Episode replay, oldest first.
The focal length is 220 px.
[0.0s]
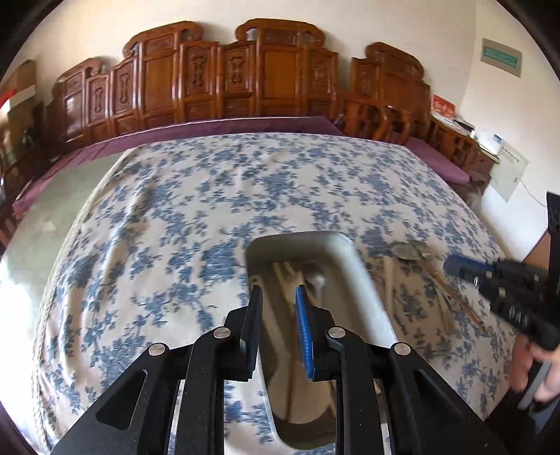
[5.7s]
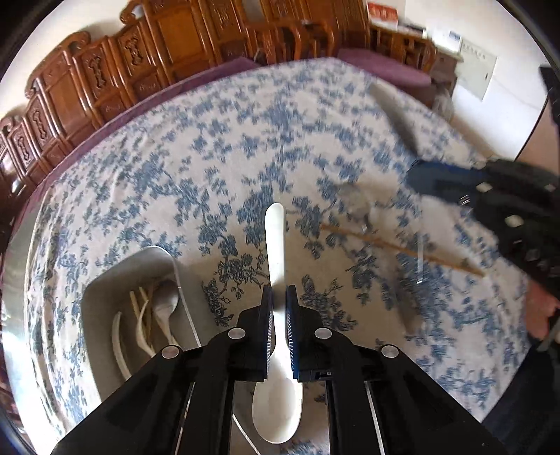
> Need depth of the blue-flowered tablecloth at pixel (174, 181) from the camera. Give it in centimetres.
25.9
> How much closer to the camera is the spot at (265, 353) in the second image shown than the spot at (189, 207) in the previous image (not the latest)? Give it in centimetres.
26.8
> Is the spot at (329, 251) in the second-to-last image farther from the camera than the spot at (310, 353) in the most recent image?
yes
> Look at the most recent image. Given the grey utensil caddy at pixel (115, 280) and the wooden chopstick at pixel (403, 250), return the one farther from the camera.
wooden chopstick
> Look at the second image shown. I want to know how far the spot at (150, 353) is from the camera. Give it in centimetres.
14.1
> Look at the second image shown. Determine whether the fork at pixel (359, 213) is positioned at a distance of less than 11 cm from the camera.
no
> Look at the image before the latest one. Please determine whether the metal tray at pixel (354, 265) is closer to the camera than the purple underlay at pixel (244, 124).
yes
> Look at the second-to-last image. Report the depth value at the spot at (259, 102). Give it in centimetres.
105.1
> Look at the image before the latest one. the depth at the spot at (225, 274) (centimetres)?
25.9
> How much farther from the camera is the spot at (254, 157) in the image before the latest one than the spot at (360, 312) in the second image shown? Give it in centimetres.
30.9
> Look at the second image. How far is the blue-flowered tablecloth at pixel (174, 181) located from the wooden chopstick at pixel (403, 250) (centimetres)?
28.7
